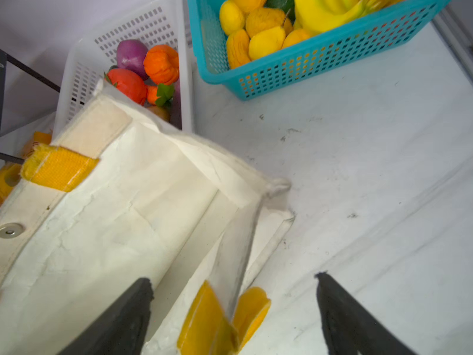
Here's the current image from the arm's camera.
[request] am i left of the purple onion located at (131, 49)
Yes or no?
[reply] no
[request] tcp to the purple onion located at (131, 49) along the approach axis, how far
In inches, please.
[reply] ~15.3 in
